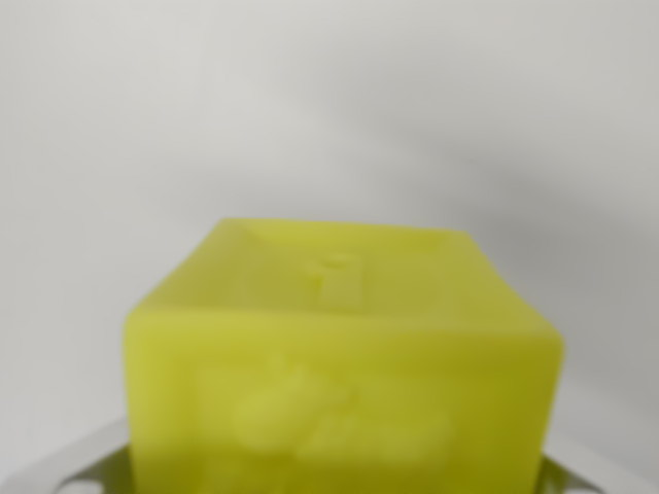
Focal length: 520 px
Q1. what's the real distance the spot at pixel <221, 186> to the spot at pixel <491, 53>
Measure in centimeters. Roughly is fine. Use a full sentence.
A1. distance from the spot at pixel <221, 186> to the spot at pixel <491, 53> is roughly 18 centimeters

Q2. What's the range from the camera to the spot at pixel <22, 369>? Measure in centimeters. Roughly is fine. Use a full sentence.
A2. The estimated depth of the spot at pixel <22, 369> from the camera is 37 centimeters.

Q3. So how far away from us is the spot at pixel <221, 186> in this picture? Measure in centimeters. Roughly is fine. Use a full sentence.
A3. Along the camera's viewing axis, the spot at pixel <221, 186> is 33 centimeters out.

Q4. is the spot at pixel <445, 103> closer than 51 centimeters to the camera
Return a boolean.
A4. true

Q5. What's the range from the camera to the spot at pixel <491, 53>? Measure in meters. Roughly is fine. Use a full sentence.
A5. The depth of the spot at pixel <491, 53> is 0.31 meters.

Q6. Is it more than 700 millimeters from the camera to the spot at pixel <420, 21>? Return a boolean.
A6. false

